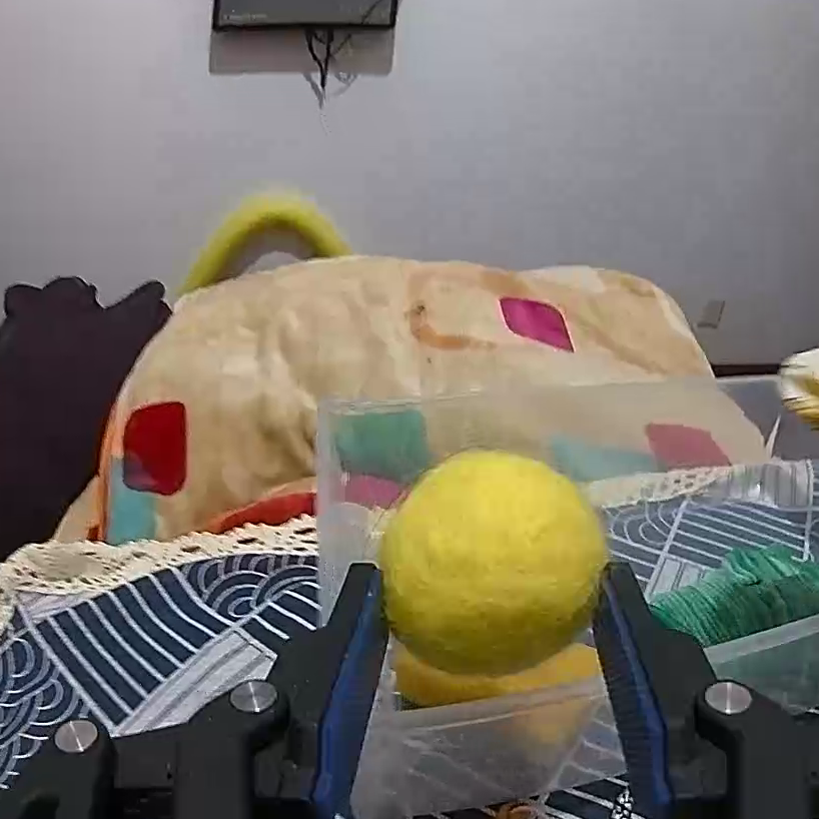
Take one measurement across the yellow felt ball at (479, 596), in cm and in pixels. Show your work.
Actual span: about 4.4 cm
Edge pixels: (458, 674), (520, 455)
Apparent span = sqrt((520 - 458)^2 + (674 - 455)^2) = 228 px
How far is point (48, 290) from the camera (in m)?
0.638
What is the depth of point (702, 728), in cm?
7.1
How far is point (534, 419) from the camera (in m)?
0.291
